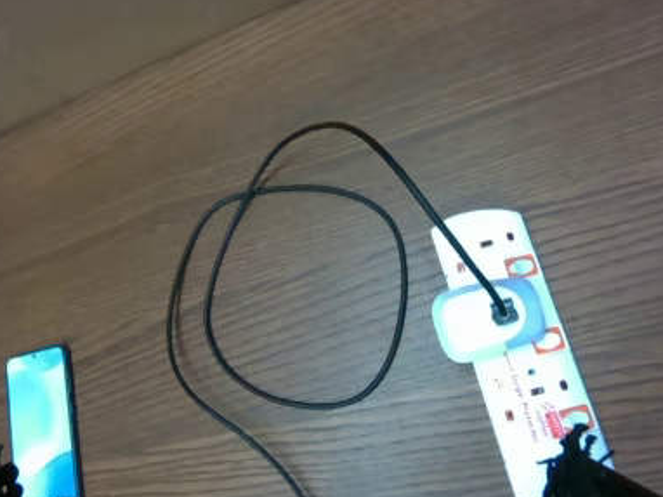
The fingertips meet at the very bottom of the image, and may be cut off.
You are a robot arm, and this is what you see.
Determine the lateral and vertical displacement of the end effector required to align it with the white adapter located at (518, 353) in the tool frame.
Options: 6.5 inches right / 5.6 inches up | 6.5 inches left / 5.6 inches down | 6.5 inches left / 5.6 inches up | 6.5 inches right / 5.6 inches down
6.5 inches right / 5.6 inches down
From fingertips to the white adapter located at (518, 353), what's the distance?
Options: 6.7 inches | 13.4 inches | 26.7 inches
13.4 inches
